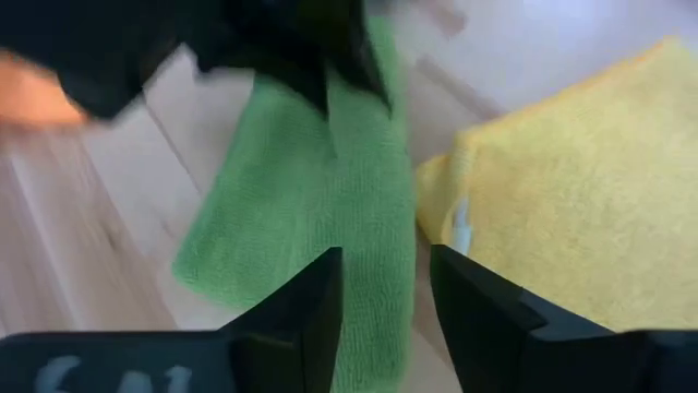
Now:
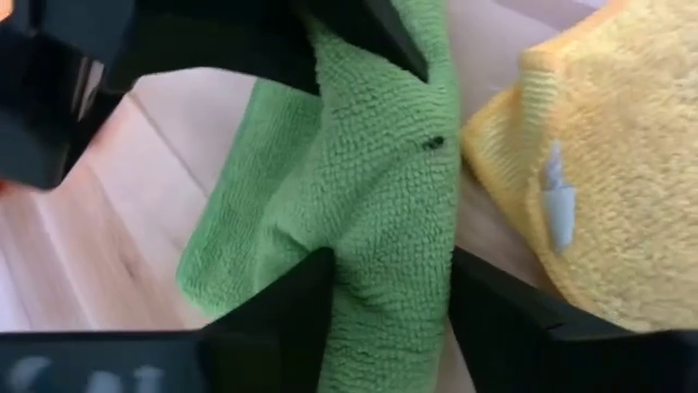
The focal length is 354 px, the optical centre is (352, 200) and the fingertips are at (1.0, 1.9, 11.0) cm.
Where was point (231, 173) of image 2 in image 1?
[229, 176]
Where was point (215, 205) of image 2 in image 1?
[210, 200]
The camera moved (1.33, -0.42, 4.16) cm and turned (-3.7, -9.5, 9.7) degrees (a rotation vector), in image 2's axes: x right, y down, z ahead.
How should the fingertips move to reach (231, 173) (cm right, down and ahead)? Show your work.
Same point in image 1: (229, 176)
Lens distortion: small
Without the rotation = (229, 176) rotated by (3.7, 9.5, -9.7) degrees = (287, 170)
Disparity in x = 287 - 231 = 56 px
Pixels from centre = 287 - 352 = -65 px
Depth = (focal length × move right - pixels from centre × move ahead) / disparity = (354 × 1.33 - (-65) × 4.16) / 56 = (470.82 - (-270.4)) / 56 = 741.22 / 56 = 13.2 cm
Right of the camera = (x - centre x) × depth / focal length = (231 - 352) × 13.2 / 354 = -4.5 cm
Down from the camera = (y - centre y) × depth / focal length = (173 - 200) × 13.2 / 354 = -1.0 cm
From the fingertips = (right, down, depth) - fingertips = (-4.5, -1.0, 13.2) - (1.0, 1.9, 11.0) = (-5.5, -2.9, 2.2) cm
Between the fingers? no
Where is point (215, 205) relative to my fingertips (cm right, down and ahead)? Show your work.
Same point in image 1: (210, 200)
Lens distortion: small
Without the rotation = (210, 200) rotated by (3.7, 9.5, -9.7) degrees = (274, 196)
Disparity in x = 274 - 215 = 59 px
Pixels from centre = 274 - 352 = -78 px
Depth = (focal length × move right - pixels from centre × move ahead) / disparity = (354 × 1.33 - (-78) × 4.16) / 59 = (470.82 - (-324.48)) / 59 = 795.3 / 59 = 13.5 cm
Right of the camera = (x - centre x) × depth / focal length = (215 - 352) × 13.5 / 354 = -5.2 cm
Down from the camera = (y - centre y) × depth / focal length = (205 - 200) × 13.5 / 354 = 0.2 cm
From the fingertips = (right, down, depth) - fingertips = (-5.2, 0.2, 13.5) - (1.0, 1.9, 11.0) = (-6.2, -1.7, 2.5) cm
Between the fingers? no
